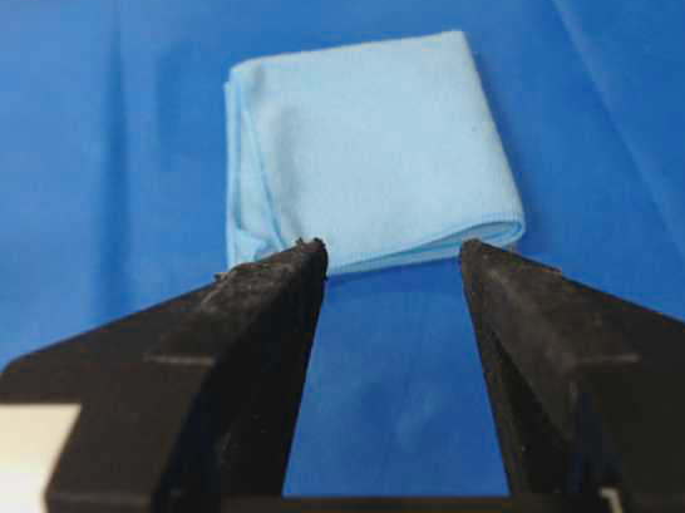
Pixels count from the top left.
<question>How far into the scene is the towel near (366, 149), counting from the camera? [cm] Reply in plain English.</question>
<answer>About 44.0 centimetres.</answer>
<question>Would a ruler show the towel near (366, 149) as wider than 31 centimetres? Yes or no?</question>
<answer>No.</answer>
